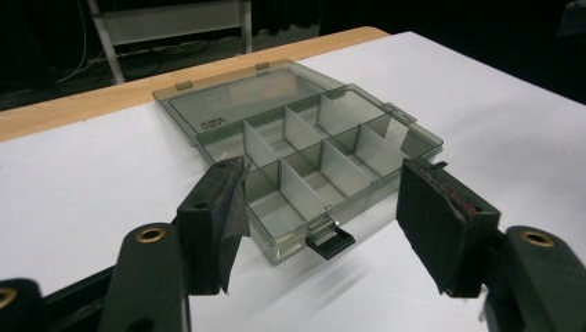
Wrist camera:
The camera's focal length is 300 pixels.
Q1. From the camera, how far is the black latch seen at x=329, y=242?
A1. 8.4 inches.

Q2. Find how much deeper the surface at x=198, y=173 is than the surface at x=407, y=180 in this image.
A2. 7.9 inches.

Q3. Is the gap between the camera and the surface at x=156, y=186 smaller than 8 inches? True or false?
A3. False.

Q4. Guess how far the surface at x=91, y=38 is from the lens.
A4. 58.3 inches.

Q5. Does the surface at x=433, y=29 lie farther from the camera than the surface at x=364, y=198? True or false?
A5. True.

